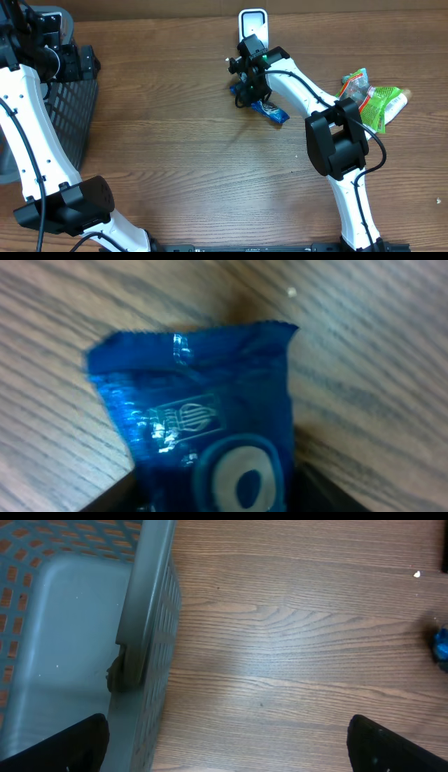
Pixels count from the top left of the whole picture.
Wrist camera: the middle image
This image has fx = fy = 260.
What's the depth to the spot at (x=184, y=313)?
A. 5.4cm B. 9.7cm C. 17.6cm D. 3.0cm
B
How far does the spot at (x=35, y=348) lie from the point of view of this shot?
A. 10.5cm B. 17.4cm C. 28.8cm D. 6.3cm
A
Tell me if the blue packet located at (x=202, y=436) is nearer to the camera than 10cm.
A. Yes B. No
A
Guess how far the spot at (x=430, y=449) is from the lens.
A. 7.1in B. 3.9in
B
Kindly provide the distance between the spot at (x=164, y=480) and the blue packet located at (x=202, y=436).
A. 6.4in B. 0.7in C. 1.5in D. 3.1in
B
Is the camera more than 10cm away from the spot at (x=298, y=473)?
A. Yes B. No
B
